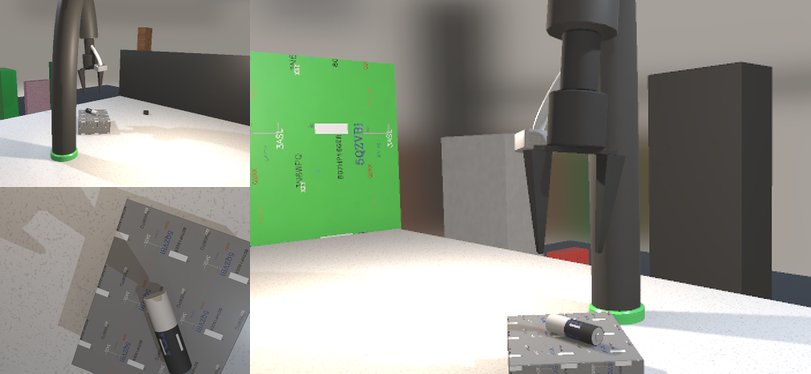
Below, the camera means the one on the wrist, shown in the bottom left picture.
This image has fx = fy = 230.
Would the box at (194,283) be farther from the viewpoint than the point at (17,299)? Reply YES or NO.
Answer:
NO
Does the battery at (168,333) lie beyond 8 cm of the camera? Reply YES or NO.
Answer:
YES
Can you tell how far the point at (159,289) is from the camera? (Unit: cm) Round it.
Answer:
21 cm
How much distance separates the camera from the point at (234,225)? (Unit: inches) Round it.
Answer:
10 in
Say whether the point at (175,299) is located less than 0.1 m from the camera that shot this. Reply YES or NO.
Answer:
NO
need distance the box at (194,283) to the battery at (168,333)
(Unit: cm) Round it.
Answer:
5 cm
